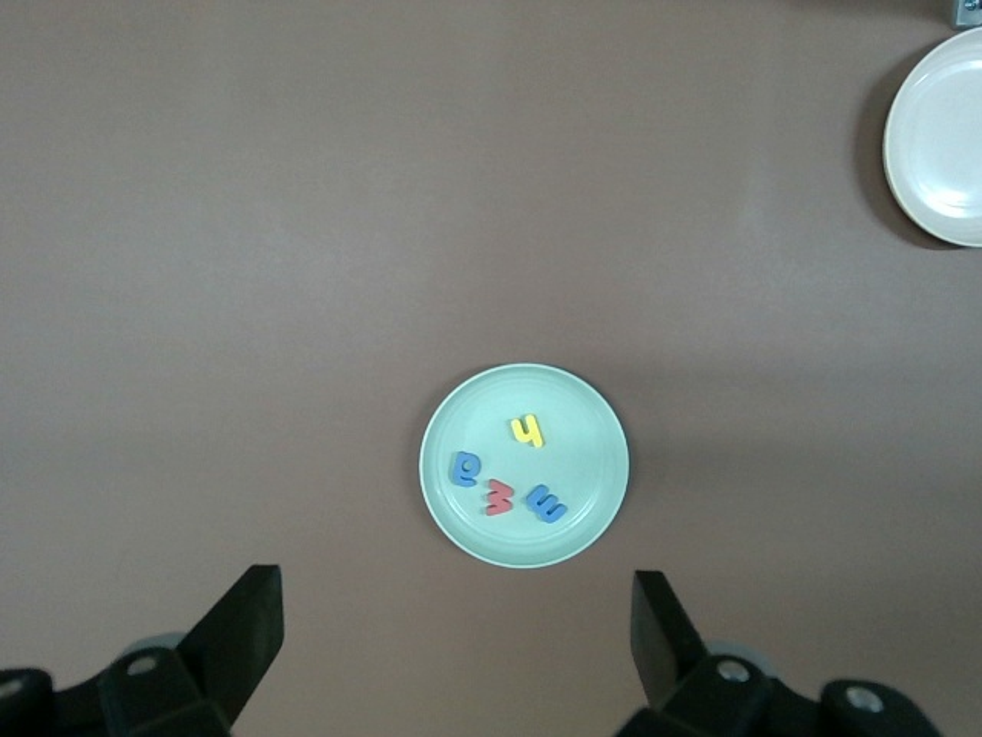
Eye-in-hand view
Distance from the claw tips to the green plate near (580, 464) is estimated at 0.437 meters.
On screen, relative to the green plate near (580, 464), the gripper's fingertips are lower.
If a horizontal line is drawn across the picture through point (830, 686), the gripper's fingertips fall above it.
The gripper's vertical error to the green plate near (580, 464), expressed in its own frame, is 0.063 meters down.
